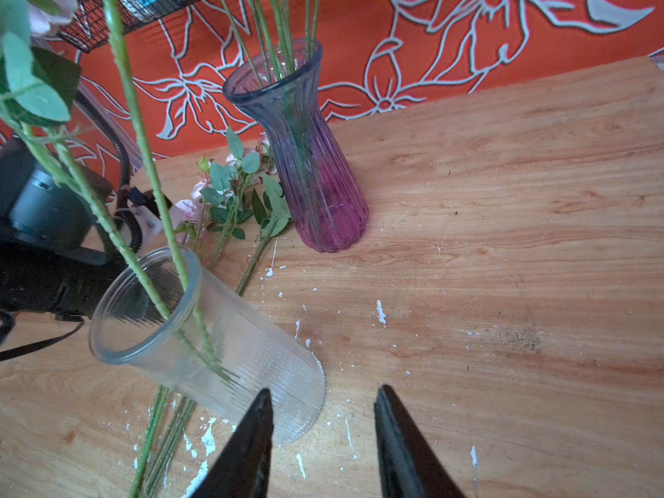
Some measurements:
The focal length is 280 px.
The range from the camera to the point at 388,119 is 548 mm.
As far as I can tell, the point at 612,186 is 325 mm from the camera.
The picture puts the point at 470,445 at a depth of 234 mm.
The distance from the camera to the point at 441,332 is 291 mm.
Seen from the camera, the point at 446,52 lies at a depth of 492 mm.
The point at 130,465 lies at roughly 309 mm from the camera.
The distance from the camera to the point at 264,97 is 231 mm.
